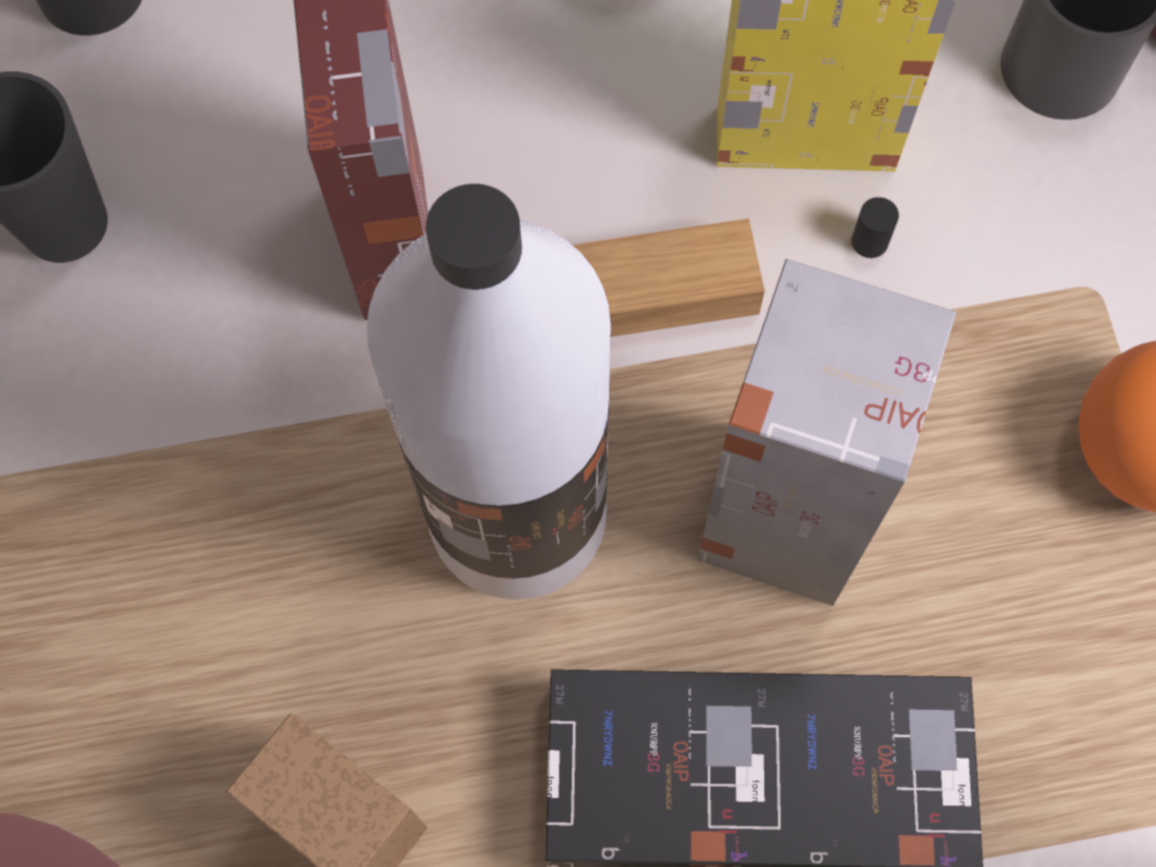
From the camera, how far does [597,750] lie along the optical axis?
0.729m

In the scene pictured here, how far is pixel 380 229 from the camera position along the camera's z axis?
750 millimetres

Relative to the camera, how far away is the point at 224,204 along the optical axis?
865 mm

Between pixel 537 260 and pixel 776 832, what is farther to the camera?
pixel 776 832

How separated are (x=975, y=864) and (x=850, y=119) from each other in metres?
0.365

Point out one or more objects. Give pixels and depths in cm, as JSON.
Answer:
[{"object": "cup", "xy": [59, 193], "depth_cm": 78.7}, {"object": "bottle", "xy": [498, 391], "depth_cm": 55.7}]

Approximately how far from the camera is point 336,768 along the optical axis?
2.258 feet

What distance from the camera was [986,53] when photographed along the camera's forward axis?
89.2 cm

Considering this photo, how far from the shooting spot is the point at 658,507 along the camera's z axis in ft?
2.643

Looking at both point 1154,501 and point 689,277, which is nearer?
point 1154,501

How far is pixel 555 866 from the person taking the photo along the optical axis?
2.424 feet

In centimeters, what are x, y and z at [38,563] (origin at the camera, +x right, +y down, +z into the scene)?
(-26.6, 6.4, 79.9)

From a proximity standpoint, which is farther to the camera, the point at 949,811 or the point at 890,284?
the point at 890,284

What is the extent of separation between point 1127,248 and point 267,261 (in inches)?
17.77

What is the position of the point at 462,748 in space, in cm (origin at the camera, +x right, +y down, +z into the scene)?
(-5.4, 14.9, 76.6)

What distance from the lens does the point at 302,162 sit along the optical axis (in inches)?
34.39

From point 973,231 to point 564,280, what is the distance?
36.9 cm

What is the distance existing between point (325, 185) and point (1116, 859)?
18.52 inches
